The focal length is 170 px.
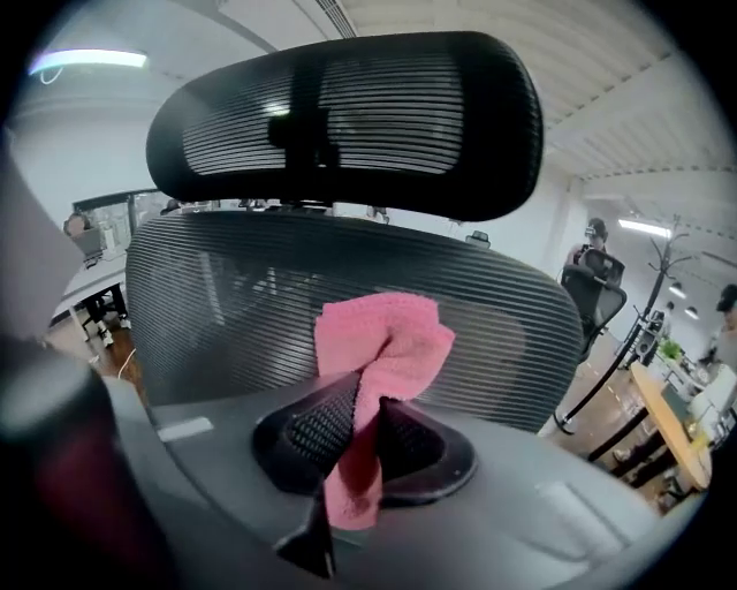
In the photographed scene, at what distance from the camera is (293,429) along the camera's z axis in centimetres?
5.0

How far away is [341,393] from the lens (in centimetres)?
8.3

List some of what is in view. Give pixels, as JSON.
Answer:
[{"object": "pink cloth", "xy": [385, 341]}]
